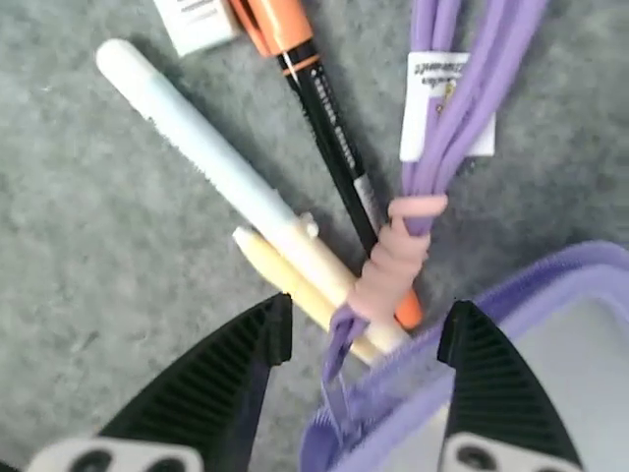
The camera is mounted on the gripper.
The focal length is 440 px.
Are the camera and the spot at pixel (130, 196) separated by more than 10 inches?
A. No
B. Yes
A
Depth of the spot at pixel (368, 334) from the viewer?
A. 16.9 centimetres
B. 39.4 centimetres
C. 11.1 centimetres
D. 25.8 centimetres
A
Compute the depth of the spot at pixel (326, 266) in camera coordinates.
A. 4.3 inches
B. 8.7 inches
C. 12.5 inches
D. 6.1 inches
D
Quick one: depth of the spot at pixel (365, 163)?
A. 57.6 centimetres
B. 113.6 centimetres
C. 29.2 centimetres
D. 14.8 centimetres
D
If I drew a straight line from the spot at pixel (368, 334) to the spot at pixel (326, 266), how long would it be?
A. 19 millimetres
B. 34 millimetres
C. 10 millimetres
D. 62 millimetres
B
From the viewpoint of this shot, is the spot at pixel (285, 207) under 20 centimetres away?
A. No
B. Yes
B
